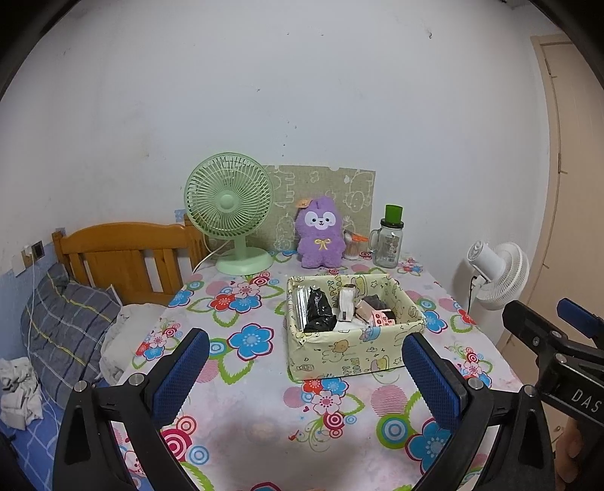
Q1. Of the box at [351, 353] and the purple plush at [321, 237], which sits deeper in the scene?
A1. The purple plush.

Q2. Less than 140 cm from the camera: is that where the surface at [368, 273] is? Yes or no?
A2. Yes.

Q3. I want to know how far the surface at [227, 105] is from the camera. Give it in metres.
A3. Roughly 0.580 m.

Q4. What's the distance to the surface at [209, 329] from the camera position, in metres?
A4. Roughly 0.411 m.

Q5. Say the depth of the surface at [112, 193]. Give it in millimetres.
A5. Roughly 649 mm.

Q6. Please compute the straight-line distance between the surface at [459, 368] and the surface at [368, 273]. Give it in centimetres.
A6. Roughly 38.4 cm.

